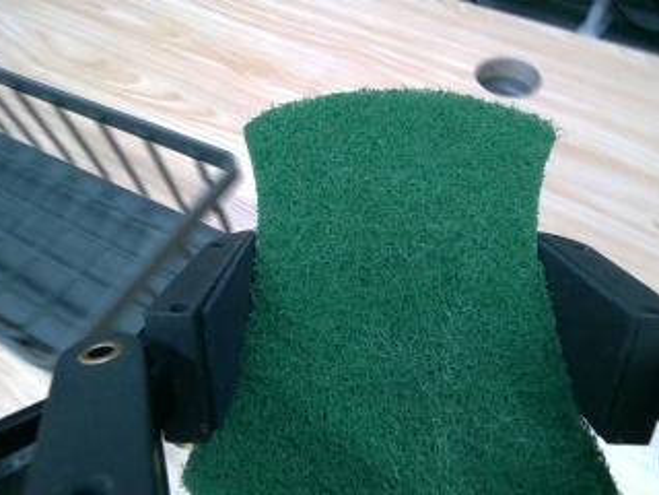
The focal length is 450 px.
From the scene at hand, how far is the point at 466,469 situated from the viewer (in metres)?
0.072

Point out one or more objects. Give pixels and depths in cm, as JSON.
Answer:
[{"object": "basket", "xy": [54, 225], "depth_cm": 27.2}]

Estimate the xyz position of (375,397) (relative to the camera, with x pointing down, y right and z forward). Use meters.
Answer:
(0.026, 0.008, 0.077)

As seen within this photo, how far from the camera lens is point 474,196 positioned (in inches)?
3.50

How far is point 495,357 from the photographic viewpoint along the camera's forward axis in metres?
0.078

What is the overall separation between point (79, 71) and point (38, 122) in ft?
0.215

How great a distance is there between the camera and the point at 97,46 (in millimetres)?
400

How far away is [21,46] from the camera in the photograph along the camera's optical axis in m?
0.405

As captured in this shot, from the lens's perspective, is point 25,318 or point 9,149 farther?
point 9,149

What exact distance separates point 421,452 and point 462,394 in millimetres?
12

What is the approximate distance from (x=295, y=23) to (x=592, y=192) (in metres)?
0.288

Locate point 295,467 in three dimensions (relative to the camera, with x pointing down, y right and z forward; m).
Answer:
(0.037, -0.006, 0.076)

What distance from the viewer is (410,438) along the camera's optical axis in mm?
75

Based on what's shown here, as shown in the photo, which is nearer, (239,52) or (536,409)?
(536,409)

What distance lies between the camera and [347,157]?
0.309ft

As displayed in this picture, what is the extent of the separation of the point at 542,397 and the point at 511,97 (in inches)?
12.29

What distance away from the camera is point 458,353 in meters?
0.078

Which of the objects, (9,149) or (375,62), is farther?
(375,62)
